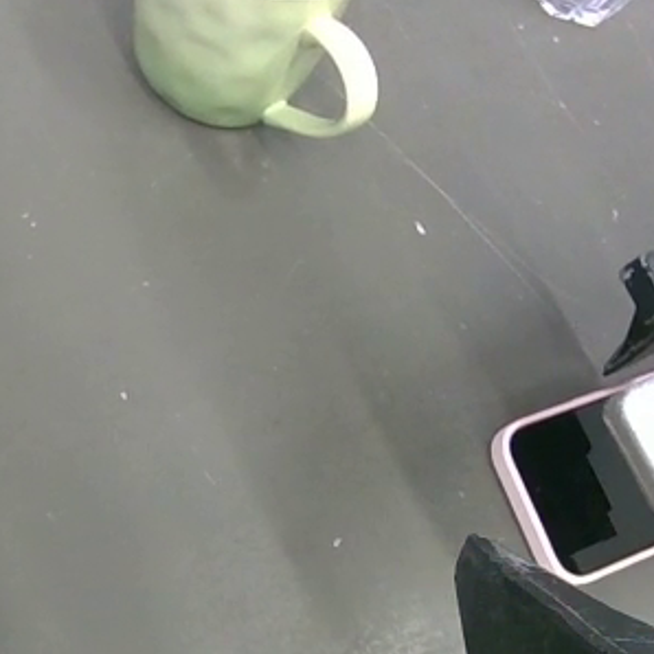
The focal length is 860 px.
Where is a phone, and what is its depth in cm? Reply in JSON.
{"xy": [571, 486], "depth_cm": 37.6}
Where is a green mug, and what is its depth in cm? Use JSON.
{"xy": [240, 3], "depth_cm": 31.8}
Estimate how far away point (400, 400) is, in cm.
38.0
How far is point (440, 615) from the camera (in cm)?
35.7
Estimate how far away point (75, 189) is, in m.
0.372
